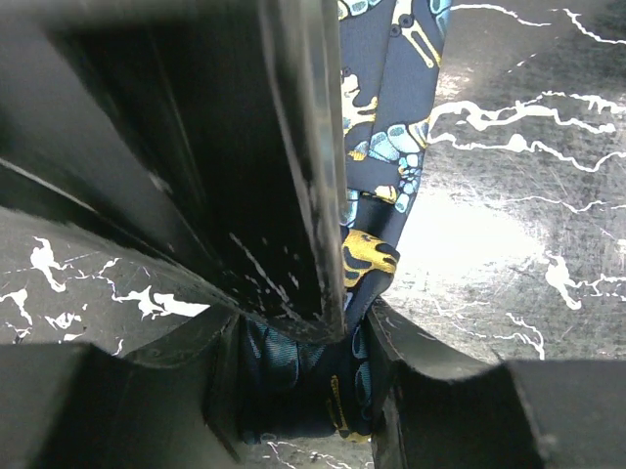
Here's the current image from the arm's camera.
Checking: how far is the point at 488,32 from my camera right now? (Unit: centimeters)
About 15.5 cm.
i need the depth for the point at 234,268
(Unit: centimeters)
About 7.6 cm.
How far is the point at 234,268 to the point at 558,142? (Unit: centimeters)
About 14.8 cm.
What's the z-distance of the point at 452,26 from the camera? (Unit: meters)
About 0.155 m.
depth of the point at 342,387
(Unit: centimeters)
About 11.5 cm.
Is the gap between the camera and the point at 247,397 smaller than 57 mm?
No.
